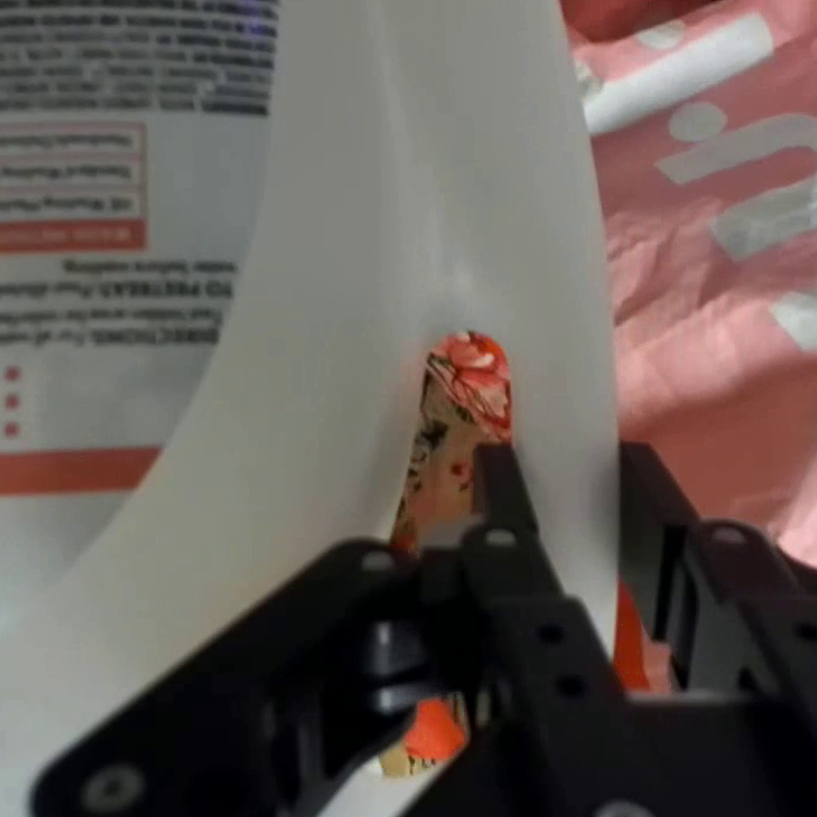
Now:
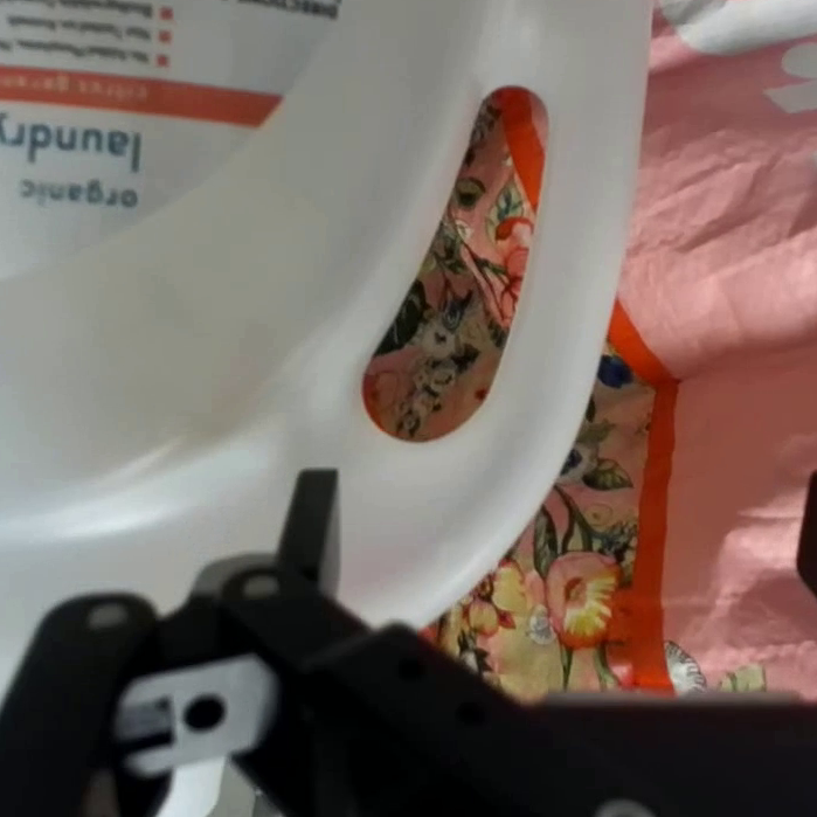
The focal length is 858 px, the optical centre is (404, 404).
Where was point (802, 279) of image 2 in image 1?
[719, 344]
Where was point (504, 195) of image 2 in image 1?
hidden
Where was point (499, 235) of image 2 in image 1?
hidden
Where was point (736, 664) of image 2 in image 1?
hidden
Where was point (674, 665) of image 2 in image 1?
hidden
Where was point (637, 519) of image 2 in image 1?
hidden
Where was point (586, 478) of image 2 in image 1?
hidden
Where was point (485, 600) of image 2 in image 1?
hidden
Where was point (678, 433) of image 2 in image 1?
hidden
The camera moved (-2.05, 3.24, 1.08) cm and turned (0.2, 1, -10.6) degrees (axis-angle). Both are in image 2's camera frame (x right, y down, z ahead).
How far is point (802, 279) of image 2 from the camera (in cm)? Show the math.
Same point in image 1: (719, 344)
Lens distortion: small
Corrected for the turn = (719, 344) rotated by (-0.2, -1, 10.6) degrees = (707, 405)
Disparity in y = 405 − 279 = 126 px
Pixels from centre = 405 − 404 = 1 px
Depth = (focal length × move down − pixels from centre × move ahead) ÷ disparity = (858 × 3.24 − 1 × 1.08) ÷ 126 = (2779.92 − 1.08) ÷ 126 = 2778.84 ÷ 126 = 22.1 cm
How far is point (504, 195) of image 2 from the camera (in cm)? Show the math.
Same point in image 1: hidden, so can't triangulate
Depth ≈ 26.3 cm
